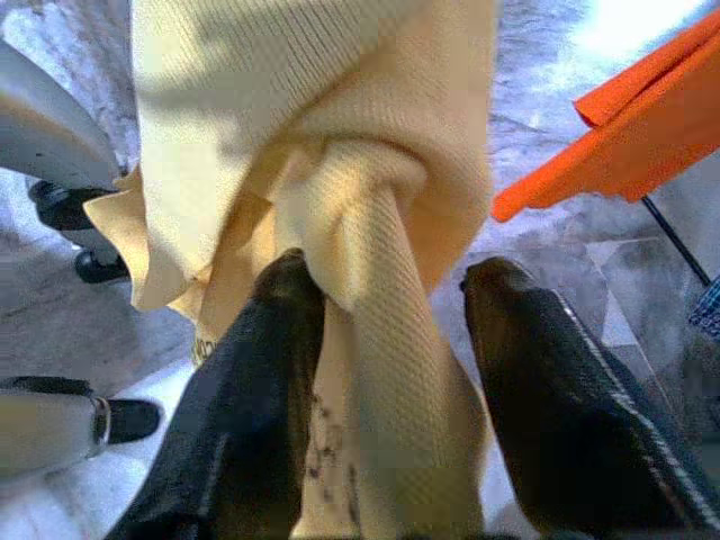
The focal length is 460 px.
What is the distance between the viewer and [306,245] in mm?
79

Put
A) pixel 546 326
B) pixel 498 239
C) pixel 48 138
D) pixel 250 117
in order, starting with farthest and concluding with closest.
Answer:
pixel 498 239 → pixel 48 138 → pixel 250 117 → pixel 546 326

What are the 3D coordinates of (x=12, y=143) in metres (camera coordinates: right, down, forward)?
(-0.284, -0.099, 0.367)

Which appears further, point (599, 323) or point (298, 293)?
point (599, 323)

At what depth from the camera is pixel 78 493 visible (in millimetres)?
669

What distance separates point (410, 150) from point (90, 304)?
0.801 m

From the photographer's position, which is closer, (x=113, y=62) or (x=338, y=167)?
(x=338, y=167)

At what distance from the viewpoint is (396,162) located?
7.7 cm

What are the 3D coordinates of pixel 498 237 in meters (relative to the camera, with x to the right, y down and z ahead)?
(0.286, -0.056, 0.945)

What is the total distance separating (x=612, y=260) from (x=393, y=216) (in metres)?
1.077

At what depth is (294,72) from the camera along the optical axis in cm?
7.9

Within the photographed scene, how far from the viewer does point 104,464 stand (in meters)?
0.686

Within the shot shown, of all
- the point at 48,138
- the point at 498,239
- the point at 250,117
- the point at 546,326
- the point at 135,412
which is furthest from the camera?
the point at 498,239

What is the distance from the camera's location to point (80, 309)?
73.2 centimetres

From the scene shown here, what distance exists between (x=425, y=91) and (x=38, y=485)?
84.3cm

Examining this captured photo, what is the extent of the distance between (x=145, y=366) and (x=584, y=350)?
785 mm

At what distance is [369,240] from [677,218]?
4.132 feet

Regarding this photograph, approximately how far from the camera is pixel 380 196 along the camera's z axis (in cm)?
7.5

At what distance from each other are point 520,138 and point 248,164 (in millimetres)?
1048

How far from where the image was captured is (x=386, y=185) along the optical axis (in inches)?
3.02

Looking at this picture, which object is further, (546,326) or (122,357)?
(122,357)

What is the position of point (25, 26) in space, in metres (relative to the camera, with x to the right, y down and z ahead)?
(-0.633, -0.448, 0.853)

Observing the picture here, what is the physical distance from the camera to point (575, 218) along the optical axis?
100.8 cm
